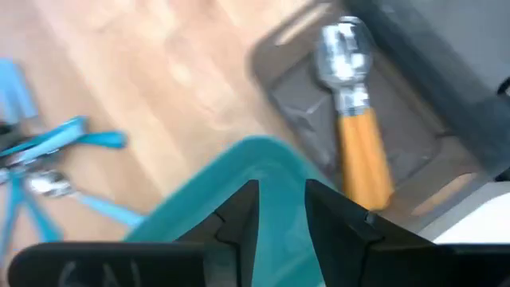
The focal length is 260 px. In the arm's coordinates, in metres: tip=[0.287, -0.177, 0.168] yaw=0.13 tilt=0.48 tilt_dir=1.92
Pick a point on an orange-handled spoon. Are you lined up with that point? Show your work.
Orange-handled spoon: at (355, 119)
Going straight down, the gripper lands at: (284, 180)
Error right in the image: about 0.074 m
Error up in the image: about 0.062 m
Image right, in the arm's axes = (cos(yaw), sin(yaw)) = (cos(0.13), sin(0.13)) = (0.992, 0.130)
Image up, in the arm's axes = (-sin(yaw), cos(yaw)) = (-0.130, 0.992)
Move = error right * image right + error up * image up = 0.074 * (0.992, 0.130) + 0.062 * (-0.130, 0.992) = (0.065, 0.071) m
Goal = tip + move = (0.287, -0.177) + (0.065, 0.071) = (0.352, -0.106) m
Length of the move = sqrt(0.065^2 + 0.071^2) = 0.096 m
Lined up (within 0.02 m)? 0.096 >= 0.02, so no
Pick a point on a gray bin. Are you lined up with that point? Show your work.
Gray bin: at (299, 108)
Going straight down, the gripper lands at: (284, 180)
Error right in the image: about 0.016 m
Error up in the image: about 0.080 m
Image right, in the arm's axes = (cos(yaw), sin(yaw)) = (cos(0.13), sin(0.13)) = (0.992, 0.130)
Image up, in the arm's axes = (-sin(yaw), cos(yaw)) = (-0.130, 0.992)
Move = error right * image right + error up * image up = 0.016 * (0.992, 0.130) + 0.080 * (-0.130, 0.992) = (0.005, 0.081) m
Goal = tip + move = (0.287, -0.177) + (0.005, 0.081) = (0.292, -0.096) m
Length of the move = sqrt(0.005^2 + 0.081^2) = 0.081 m
Lined up (within 0.02 m)? 0.081 >= 0.02, so no
